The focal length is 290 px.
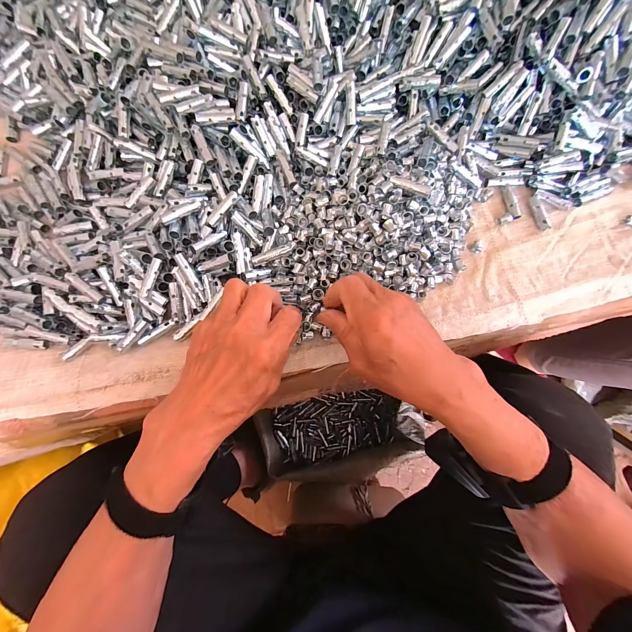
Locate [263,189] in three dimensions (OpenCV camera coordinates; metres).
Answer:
(-0.056, -0.136, 0.311)

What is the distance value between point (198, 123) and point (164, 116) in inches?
1.33

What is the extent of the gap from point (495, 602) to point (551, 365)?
0.493 meters

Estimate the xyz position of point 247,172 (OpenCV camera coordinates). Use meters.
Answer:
(-0.073, -0.152, 0.308)

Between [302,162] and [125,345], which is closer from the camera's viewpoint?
[125,345]

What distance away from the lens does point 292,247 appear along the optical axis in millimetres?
312

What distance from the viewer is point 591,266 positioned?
323 millimetres

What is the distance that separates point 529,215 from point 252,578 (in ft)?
1.796

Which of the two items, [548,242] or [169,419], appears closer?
[169,419]

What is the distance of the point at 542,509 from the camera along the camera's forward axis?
0.224 metres

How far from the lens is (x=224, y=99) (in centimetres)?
31.6

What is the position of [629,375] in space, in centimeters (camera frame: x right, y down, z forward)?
(50.0, 9.6, 46.4)

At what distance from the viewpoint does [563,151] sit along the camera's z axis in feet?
1.063

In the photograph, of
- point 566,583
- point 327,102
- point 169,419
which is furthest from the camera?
point 327,102

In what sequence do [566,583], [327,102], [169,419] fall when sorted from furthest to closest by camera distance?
[327,102] > [566,583] > [169,419]

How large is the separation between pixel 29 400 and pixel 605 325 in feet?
2.527

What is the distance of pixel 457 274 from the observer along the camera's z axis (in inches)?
12.95

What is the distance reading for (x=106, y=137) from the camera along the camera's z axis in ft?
1.044

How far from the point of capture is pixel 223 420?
22.0 cm

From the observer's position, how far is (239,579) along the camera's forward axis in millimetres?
358

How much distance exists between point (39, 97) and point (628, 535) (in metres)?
0.679

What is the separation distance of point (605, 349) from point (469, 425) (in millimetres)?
440

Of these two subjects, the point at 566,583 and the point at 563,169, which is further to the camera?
the point at 563,169
